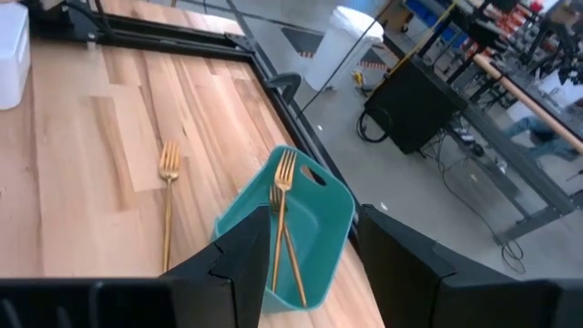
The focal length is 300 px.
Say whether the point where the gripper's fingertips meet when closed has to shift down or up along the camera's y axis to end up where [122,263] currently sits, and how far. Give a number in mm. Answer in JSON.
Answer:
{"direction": "down", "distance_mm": 88}

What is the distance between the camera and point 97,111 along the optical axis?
423mm

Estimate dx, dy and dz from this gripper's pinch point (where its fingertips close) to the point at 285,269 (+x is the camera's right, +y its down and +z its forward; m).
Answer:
(-0.016, 0.122, 0.292)

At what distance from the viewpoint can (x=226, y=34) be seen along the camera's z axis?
0.675 metres

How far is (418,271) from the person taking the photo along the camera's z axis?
0.067m

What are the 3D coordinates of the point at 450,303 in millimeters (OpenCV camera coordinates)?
(31, 27, 57)

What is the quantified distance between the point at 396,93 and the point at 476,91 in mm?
904

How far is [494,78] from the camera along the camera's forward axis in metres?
2.242

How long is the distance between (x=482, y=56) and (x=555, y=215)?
1295 millimetres

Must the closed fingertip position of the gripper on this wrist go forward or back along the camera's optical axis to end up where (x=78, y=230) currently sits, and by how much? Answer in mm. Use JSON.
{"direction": "forward", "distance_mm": 210}

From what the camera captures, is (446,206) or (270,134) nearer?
(270,134)

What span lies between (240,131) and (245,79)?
16.7cm

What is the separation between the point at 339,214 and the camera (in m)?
0.435

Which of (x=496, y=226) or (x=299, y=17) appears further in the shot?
(x=299, y=17)

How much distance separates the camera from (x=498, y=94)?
2.739m

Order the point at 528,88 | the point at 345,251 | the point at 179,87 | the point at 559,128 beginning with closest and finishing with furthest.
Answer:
the point at 345,251, the point at 179,87, the point at 559,128, the point at 528,88

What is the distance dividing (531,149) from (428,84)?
1111 millimetres

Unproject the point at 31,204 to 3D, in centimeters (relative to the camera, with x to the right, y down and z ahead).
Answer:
(-27.7, 4.1, 31.4)

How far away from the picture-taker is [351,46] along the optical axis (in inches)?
85.82

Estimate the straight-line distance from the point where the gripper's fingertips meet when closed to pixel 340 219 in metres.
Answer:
0.331

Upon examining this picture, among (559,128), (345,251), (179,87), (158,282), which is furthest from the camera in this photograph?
(559,128)

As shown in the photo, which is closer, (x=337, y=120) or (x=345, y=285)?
(x=345, y=285)

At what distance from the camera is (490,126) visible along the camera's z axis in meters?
2.281

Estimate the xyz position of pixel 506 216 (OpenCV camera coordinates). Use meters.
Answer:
(1.953, 0.453, 2.635)

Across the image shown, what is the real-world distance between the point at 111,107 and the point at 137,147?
82mm

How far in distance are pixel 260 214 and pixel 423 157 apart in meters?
2.829

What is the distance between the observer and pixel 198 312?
41mm
